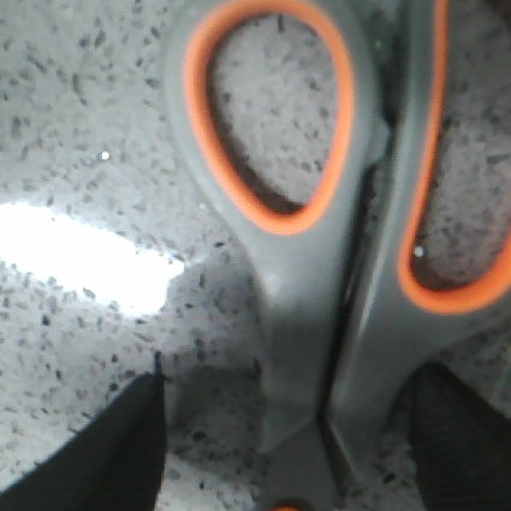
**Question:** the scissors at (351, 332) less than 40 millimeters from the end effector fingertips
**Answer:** yes

